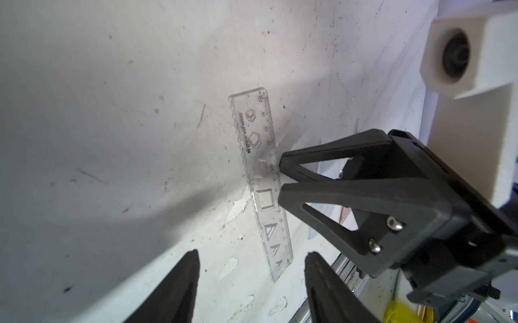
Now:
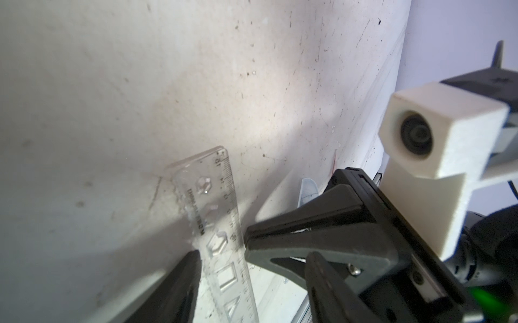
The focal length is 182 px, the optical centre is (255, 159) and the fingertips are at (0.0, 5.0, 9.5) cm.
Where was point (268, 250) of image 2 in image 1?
[300, 192]
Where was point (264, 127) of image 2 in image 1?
[284, 81]
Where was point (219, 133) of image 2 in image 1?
[246, 79]
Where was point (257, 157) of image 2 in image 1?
[278, 107]
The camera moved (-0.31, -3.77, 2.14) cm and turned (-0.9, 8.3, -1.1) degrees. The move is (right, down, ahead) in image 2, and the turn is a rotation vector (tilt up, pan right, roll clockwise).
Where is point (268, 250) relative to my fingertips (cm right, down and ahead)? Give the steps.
In image 1: (300, 192)
Lens distortion: small
Without the rotation = (300, 192) rotated by (0.9, -8.3, 1.1) degrees = (272, 189)
Disparity in y = 189 − 250 = -61 px
Pixels from centre = 189 − 159 = 30 px
Depth = (focal length × move down − pixels from centre × move ahead) / disparity = (182 × (-3.77) − 30 × 2.14) / (-61) = (-686.14 − 64.2) / (-61) = -750.34 / (-61) = 12.3 cm
Right of the camera ≈ 0.9 cm
Down from the camera ≈ 5.8 cm
From the fingertips = (right, down, depth) − fingertips = (0.9, 5.8, 12.3) − (0.0, 5.0, 9.5) = (0.9, 0.8, 2.8) cm
Would the fingertips close on that exact spot? no
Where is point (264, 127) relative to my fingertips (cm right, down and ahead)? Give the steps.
In image 1: (284, 81)
Lens distortion: small
Without the rotation = (284, 81) rotated by (0.9, -8.3, 1.1) degrees = (259, 79)
Disparity in y = 79 − 127 = -48 px
Pixels from centre = 79 − 159 = -80 px
Depth = (focal length × move down − pixels from centre × move ahead) / disparity = (182 × (-3.77) − (-80) × 2.14) / (-48) = (-686.14 − (-171.2)) / (-48) = -514.94 / (-48) = 10.7 cm
Right of the camera = (x − centre x) × depth / focal length = (264 − 255) × 10.7 / 182 = 0.5 cm
Down from the camera = (y − centre y) × depth / focal length = (127 − 159) × 10.7 / 182 = -1.9 cm
From the fingertips = (right, down, depth) − fingertips = (0.5, -1.9, 10.7) − (0.0, 5.0, 9.5) = (0.5, -6.9, 1.2) cm
Would the fingertips close on that exact spot? no
